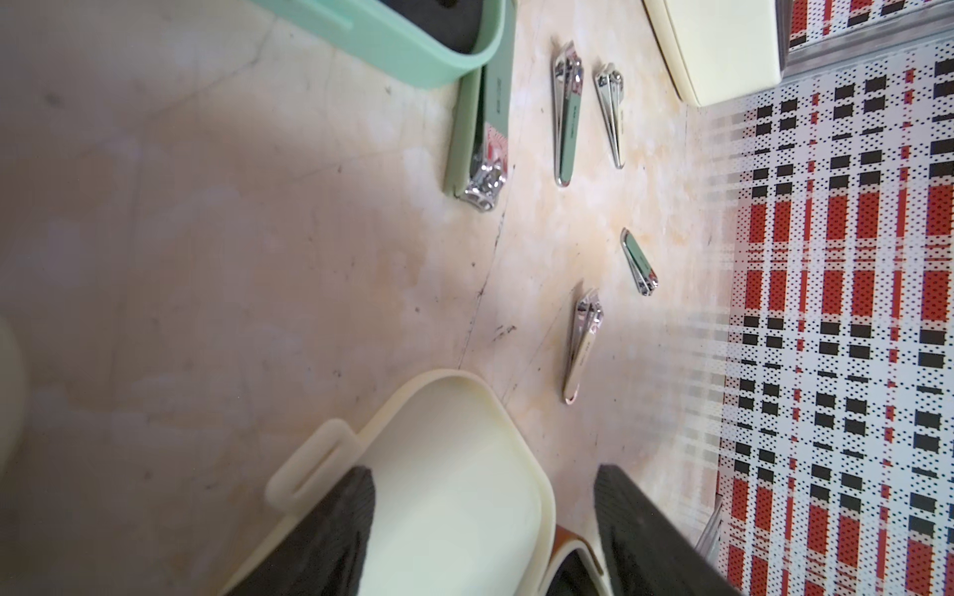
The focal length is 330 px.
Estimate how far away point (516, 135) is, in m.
0.142
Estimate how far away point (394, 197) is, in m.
0.101
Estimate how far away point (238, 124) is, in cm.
7.3
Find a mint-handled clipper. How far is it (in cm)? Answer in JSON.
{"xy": [475, 175], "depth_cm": 11.1}
